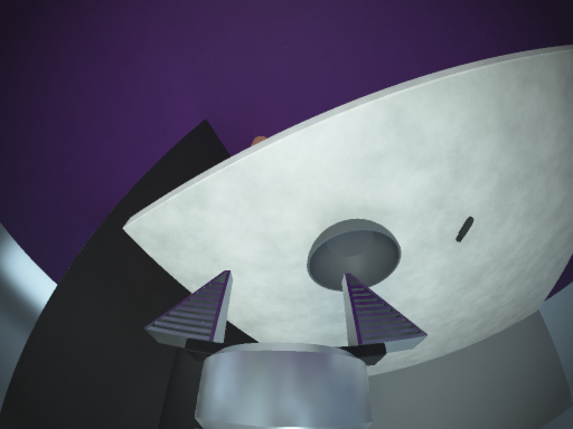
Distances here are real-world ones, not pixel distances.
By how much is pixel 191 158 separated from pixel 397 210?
2.757ft

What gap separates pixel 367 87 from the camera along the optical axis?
0.976 metres

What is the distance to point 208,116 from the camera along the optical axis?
1.099 m

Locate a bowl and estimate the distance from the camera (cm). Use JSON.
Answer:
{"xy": [353, 254], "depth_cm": 32.5}

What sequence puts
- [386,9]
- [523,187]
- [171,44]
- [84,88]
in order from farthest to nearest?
[84,88], [171,44], [386,9], [523,187]

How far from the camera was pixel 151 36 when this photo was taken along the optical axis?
820 mm

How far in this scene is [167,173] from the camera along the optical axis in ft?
2.438

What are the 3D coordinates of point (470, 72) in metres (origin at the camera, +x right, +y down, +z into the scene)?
(0.189, -0.147, 0.167)

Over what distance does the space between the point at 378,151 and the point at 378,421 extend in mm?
947

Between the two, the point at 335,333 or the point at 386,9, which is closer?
the point at 335,333

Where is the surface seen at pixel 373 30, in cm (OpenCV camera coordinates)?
(38.2, -81.1, 80.3)

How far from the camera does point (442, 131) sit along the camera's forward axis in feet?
0.699

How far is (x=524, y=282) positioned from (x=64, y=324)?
3.464 ft

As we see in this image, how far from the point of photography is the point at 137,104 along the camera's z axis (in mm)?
1040

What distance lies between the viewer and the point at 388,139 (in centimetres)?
22.6

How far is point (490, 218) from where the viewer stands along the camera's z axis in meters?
0.280

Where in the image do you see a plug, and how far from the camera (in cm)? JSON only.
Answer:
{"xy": [465, 229], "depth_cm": 28.3}

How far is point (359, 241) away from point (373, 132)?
0.148m

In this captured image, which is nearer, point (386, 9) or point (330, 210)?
point (330, 210)
